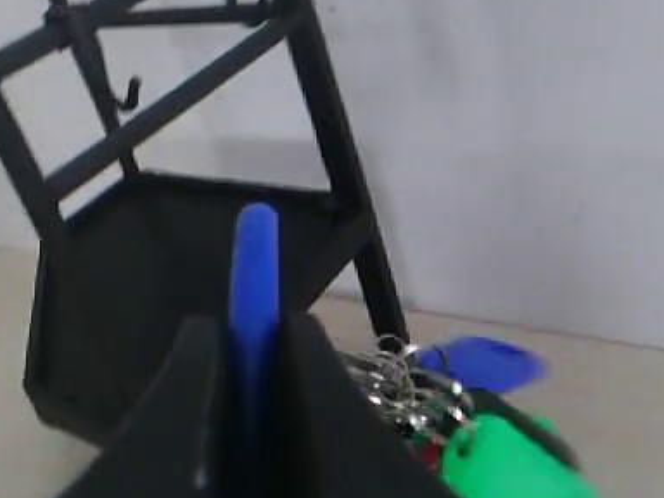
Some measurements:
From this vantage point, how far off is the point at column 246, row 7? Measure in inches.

About 17.9 inches.

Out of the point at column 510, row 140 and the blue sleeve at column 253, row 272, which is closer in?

The blue sleeve at column 253, row 272.

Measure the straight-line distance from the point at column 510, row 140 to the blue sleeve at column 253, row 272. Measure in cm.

About 50.5 centimetres.

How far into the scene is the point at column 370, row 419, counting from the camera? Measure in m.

About 0.092 metres.

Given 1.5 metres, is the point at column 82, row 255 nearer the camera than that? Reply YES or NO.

YES.

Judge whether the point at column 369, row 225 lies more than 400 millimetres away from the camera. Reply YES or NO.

YES.

